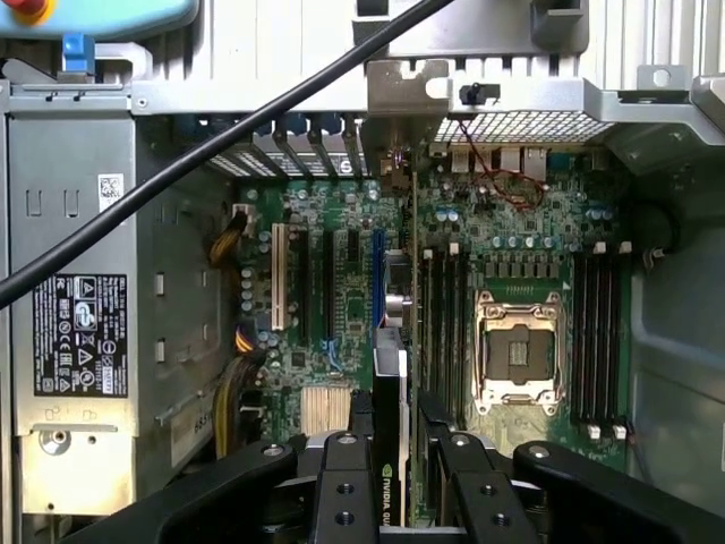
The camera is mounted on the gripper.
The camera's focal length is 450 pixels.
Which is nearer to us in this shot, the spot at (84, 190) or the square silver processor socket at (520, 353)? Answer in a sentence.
I'd say the spot at (84, 190).
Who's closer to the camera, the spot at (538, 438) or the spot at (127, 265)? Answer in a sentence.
The spot at (127, 265) is in front.
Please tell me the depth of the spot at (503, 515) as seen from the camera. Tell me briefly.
Close to 7.6 centimeters.
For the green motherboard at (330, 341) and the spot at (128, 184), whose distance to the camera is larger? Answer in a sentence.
The green motherboard at (330, 341) is more distant.
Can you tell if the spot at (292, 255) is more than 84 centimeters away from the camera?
no
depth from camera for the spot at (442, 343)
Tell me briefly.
About 36.5 centimeters.
